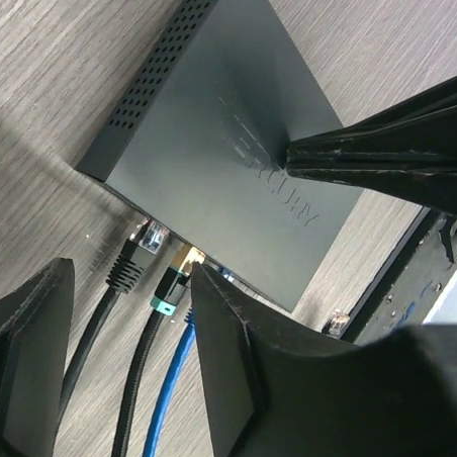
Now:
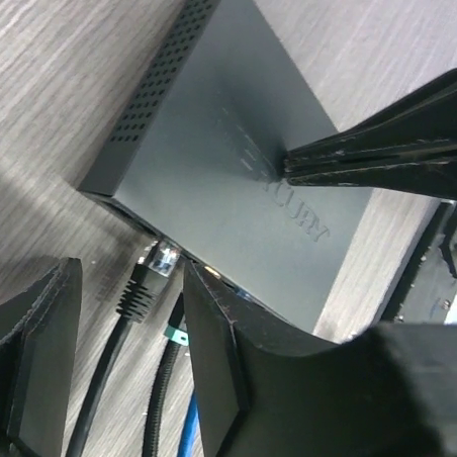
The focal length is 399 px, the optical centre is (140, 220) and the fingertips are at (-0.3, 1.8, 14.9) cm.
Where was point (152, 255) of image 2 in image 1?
[143, 233]
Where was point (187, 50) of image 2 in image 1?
[188, 39]
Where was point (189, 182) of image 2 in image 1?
[181, 168]
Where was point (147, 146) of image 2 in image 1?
[141, 134]
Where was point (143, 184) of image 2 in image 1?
[136, 168]
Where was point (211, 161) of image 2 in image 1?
[205, 148]
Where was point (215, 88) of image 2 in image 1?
[213, 78]
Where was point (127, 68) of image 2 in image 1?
[130, 51]
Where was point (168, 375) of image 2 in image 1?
[151, 340]
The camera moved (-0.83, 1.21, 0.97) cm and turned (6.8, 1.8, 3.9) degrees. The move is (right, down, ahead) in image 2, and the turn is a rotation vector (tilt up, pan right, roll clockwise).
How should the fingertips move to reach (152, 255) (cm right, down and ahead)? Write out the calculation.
Match in image 1: (143, 233)
Lens distortion: small
Without the rotation = (143, 233) rotated by (-6.8, -1.8, -3.9) degrees = (133, 281)
Parallax in y = 281 − 255 = 26 px
Pixels from centre = 281 − 220 = 61 px
Depth = (focal length × move down − pixels from centre × move ahead) / parallax = (399 × 1.21 − 61 × 0.97) / 26 = (482.79 − 59.17) / 26 = 423.62 / 26 = 16.3 cm
Right of the camera = (x − centre x) × depth / focal length = (152 − 140) × 16.3 / 399 = 0.5 cm
Down from the camera = (y − centre y) × depth / focal length = (255 − 220) × 16.3 / 399 = 1.4 cm
From the fingertips = (right, down, depth) − fingertips = (0.5, 1.4, 16.3) − (-0.3, 1.8, 14.9) = (0.8, -0.4, 1.4) cm
Between the fingers? maybe
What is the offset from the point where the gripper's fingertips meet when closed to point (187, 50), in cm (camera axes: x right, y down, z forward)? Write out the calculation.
Match in image 1: (188, 39)
Lens distortion: small
Without the rotation = (188, 39) rotated by (-6.8, -1.8, -3.9) degrees = (163, 92)
Parallax in y = 92 − 50 = 42 px
Pixels from centre = 92 − 220 = -128 px
Depth = (focal length × move down − pixels from centre × move ahead) / parallax = (399 × 1.21 − (-128) × 0.97) / 42 = (482.79 − (-124.16)) / 42 = 606.95 / 42 = 14.5 cm
Right of the camera = (x − centre x) × depth / focal length = (187 − 140) × 14.5 / 399 = 1.7 cm
Down from the camera = (y − centre y) × depth / focal length = (50 − 220) × 14.5 / 399 = -6.2 cm
From the fingertips = (right, down, depth) − fingertips = (1.7, -6.2, 14.5) − (-0.3, 1.8, 14.9) = (2.0, -8.0, -0.4) cm
Between the fingers? no
